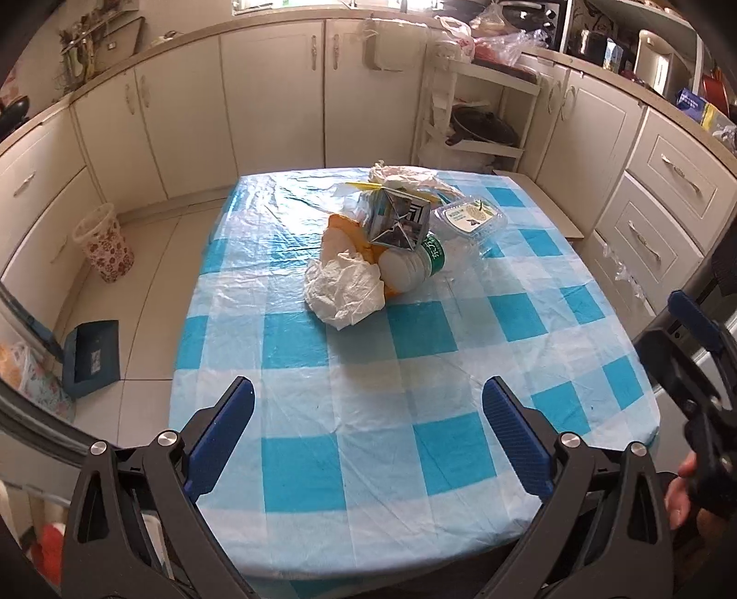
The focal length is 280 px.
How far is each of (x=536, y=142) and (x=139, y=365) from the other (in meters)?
1.525

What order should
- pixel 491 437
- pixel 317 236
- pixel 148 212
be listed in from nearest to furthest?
pixel 491 437 → pixel 317 236 → pixel 148 212

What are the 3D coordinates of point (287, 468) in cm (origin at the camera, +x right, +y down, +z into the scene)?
(-5.5, 11.7, 16.6)

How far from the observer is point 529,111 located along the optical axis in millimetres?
755

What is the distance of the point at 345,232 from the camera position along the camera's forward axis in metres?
0.254

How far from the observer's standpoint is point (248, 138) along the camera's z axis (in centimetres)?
90.5

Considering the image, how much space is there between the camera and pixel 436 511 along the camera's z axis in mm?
150

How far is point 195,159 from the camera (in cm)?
90.5

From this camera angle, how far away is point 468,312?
26.4 cm

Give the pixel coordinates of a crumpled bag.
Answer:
(406, 176)

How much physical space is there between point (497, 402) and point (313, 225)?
0.964ft

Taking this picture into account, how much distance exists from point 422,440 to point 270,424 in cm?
11.2

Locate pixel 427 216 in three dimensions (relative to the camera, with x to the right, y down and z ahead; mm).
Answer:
(48, -66, 216)

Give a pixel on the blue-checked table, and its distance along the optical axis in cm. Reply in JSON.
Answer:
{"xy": [406, 442], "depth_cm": 18.5}

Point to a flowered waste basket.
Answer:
(102,243)

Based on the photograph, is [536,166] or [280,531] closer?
[280,531]

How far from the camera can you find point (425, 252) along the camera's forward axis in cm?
23.6

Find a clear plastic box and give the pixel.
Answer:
[469, 216]

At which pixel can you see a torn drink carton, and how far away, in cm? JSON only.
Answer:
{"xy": [397, 217], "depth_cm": 21.2}

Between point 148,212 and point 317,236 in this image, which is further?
point 148,212

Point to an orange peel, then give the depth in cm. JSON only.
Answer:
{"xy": [340, 224], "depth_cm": 25.3}

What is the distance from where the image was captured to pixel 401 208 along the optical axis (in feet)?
0.686

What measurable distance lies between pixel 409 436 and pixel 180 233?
3.869 ft
